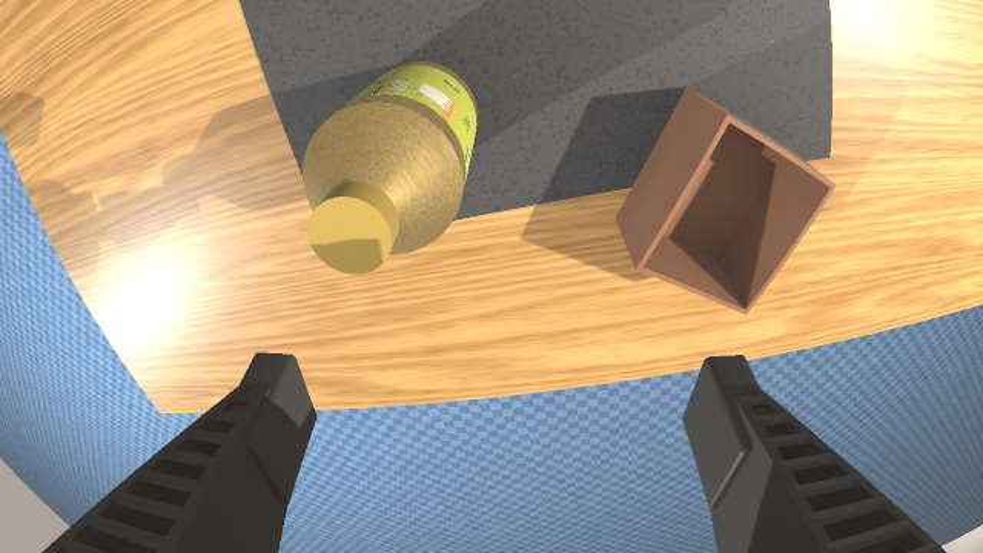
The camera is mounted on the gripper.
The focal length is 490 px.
The bin at pixel (722,208) is positioned to the gripper's right.
The bottle at pixel (389,166) lies roughly eleven centimetres from the fingertips.
The distance from the fingertips to the surface at (481,72) is twenty-three centimetres.
In the photo, the surface at (768,261) is found to the right of the gripper.
